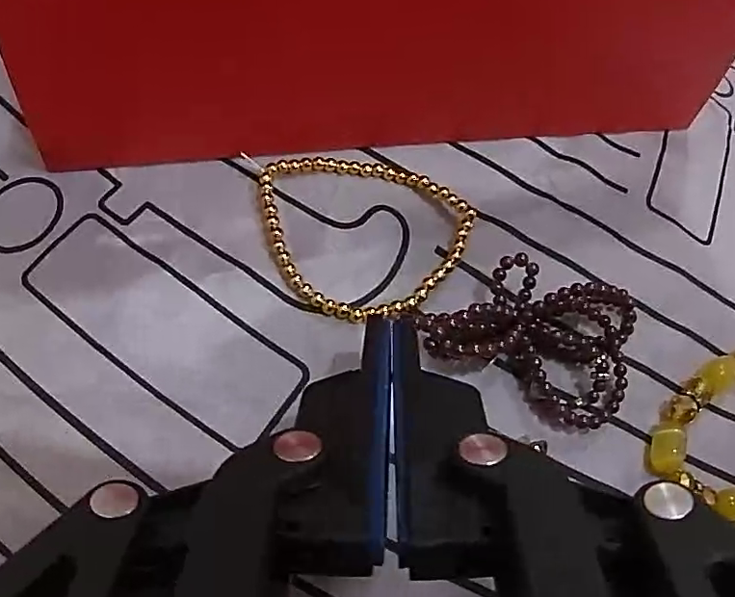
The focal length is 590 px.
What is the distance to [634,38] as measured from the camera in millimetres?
146

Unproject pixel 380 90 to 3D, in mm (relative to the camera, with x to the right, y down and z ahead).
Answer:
(3, -55, 150)

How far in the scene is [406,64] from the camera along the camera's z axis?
14.3 cm

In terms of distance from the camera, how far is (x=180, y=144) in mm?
155

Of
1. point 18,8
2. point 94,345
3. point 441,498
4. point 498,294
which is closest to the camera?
point 441,498

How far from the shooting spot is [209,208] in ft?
0.518

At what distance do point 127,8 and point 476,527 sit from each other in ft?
0.391

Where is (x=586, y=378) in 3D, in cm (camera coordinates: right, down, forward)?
(5.8, 2.3, 15.2)

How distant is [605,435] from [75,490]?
0.431 ft

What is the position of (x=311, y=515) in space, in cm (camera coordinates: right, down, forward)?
(-0.8, 3.0, 7.7)

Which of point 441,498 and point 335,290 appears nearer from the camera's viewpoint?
point 441,498

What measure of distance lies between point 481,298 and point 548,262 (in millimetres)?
25

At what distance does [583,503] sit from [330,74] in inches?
4.55

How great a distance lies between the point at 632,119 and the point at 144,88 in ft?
0.520

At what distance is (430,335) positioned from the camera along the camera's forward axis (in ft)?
0.489

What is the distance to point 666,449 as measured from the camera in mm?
142

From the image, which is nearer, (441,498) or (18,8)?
(441,498)

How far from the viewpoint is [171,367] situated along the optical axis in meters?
0.138

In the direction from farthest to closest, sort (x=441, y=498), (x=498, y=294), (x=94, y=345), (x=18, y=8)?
(x=498, y=294)
(x=94, y=345)
(x=18, y=8)
(x=441, y=498)

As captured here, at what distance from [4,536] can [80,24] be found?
120 millimetres

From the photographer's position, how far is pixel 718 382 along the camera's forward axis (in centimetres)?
15.3

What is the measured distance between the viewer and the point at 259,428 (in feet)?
0.446

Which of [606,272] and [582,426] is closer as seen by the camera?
[582,426]
